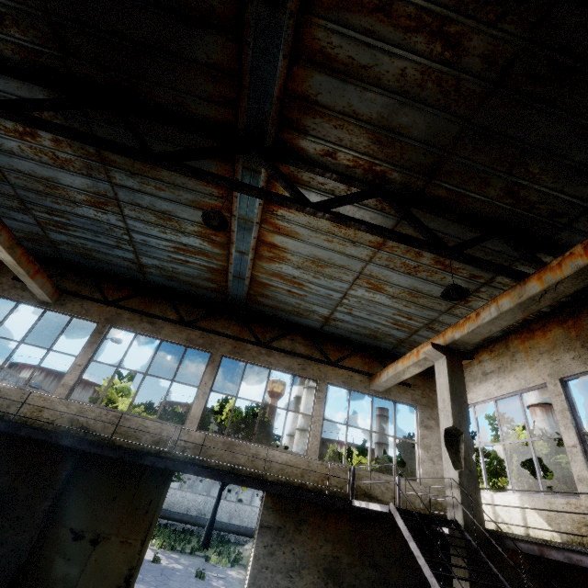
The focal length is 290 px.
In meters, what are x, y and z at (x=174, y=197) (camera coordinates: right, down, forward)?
(-3.17, -2.54, 7.77)

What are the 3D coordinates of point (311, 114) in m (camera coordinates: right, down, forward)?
(0.33, -3.34, 5.47)

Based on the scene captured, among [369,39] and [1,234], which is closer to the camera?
[369,39]

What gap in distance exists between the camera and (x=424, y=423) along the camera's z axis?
11.2 meters

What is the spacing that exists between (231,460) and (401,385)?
274 inches

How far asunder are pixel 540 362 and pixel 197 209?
1042 cm

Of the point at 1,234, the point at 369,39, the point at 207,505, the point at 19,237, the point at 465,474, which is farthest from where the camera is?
the point at 207,505

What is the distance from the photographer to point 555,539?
22.0 ft

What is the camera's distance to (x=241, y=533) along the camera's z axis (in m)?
24.3

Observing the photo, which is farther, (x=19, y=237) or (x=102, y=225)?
(x=19, y=237)

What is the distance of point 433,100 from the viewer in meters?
4.90

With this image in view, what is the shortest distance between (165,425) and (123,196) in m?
6.96

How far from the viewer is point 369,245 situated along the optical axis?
7.82 metres

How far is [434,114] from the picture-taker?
16.6 feet

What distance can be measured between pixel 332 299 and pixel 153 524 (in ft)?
27.5

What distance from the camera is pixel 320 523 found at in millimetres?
8852

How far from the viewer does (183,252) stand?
9.63 meters

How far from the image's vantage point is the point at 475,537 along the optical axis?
18.3ft

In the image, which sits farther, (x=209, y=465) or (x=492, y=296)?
(x=209, y=465)

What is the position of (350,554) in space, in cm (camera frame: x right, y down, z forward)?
(166, 764, 862)

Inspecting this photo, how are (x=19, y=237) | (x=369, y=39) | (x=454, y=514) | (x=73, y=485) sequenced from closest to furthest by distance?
(x=369, y=39) < (x=454, y=514) < (x=73, y=485) < (x=19, y=237)

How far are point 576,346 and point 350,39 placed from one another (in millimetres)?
8686

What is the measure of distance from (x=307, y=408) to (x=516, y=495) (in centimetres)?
3785
